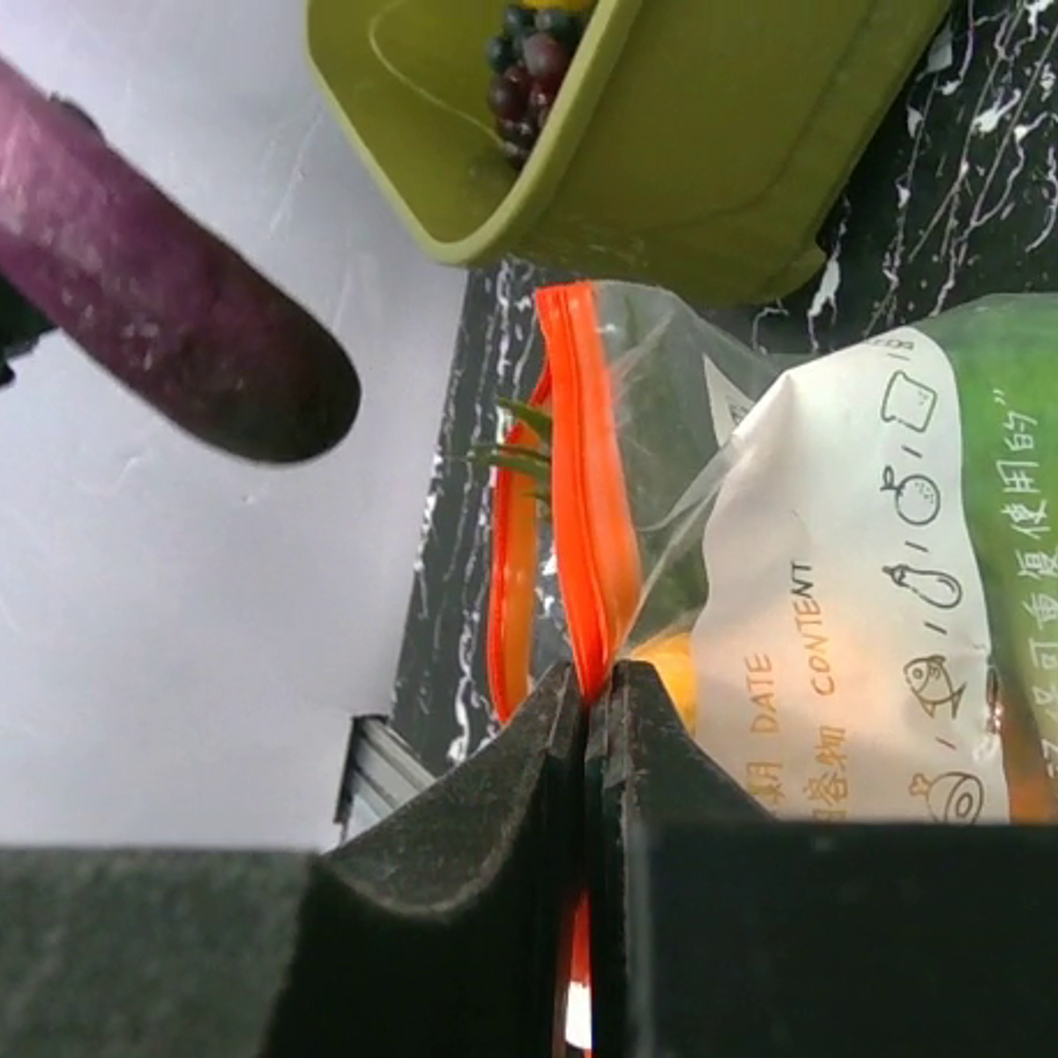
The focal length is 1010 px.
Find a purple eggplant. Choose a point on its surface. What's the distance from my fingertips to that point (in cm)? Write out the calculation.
Where the fingertips would meet: pixel (592, 680), depth ~ 14.9 cm
Purple eggplant: pixel (139, 282), depth ~ 22.1 cm
Forward = object depth - fingertip depth = 22.1 - 14.9 = 7.2 cm
Right of the fingertips ~ -10.5 cm
Down from the fingertips ~ -8.0 cm
Distance = sqrt(forward**2 + right**2 + down**2) = sqrt(7.2**2 + (-10.5)**2 + (-8.0)**2) = 15.0 cm
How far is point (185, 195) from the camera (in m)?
0.68
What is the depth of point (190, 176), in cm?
67.4
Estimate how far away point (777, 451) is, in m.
0.17
